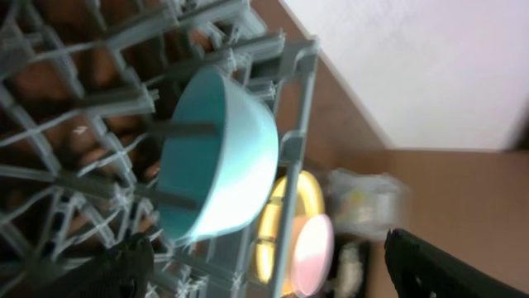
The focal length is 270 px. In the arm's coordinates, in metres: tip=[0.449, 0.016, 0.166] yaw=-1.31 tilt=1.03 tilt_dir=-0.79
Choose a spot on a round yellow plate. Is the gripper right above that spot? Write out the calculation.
Round yellow plate: pixel (309, 204)
Spot straight below the gripper: (77, 193)
Gap right in the picture ≈ 0.363 m
Gap up in the picture ≈ -0.070 m
Picture right, in the arm's axes = (cos(yaw), sin(yaw)) = (cos(-1.31), sin(-1.31)) = (0.258, -0.966)
Picture up, in the arm's axes = (-sin(yaw), cos(yaw)) = (0.966, 0.258)
Move = gap right × picture right + gap up × picture up = 0.363 × (0.258, -0.966) + (-0.070) × (0.966, 0.258) = (0.026, -0.369) m
Goal = tip + move = (0.449, 0.016) + (0.026, -0.369) = (0.475, -0.353) m
Distance to move = √(0.026² + (-0.369)²) = 0.370 m
Lined up (within 0.02 m)? 0.370 ≥ 0.02, so no
